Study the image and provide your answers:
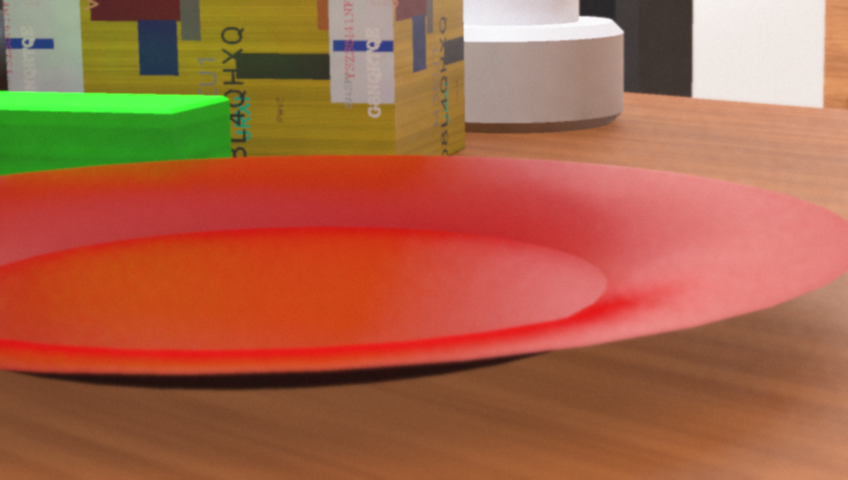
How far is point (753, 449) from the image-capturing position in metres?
0.27

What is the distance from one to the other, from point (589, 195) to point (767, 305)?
0.436 ft

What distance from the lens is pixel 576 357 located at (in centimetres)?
31.9

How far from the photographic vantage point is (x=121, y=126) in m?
0.48

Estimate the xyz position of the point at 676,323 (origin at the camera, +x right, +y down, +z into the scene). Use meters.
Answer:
(0.038, 0.013, 0.281)

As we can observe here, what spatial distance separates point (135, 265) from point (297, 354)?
0.389 ft

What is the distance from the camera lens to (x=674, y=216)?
0.39 m

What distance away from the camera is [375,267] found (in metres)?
0.38

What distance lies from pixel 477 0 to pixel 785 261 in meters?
0.32

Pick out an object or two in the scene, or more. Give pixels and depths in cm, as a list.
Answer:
- plate (377, 265): 38.2 cm

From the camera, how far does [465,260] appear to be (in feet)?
1.26

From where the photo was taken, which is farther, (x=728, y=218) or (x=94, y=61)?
(x=94, y=61)

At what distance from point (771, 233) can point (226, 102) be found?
0.19 metres

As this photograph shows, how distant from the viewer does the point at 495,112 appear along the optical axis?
622mm

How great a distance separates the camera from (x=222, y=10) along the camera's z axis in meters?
0.53

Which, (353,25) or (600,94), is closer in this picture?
(353,25)

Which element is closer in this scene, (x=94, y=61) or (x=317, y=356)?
(x=317, y=356)

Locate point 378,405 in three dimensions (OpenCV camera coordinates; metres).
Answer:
(-0.007, 0.026, 0.291)
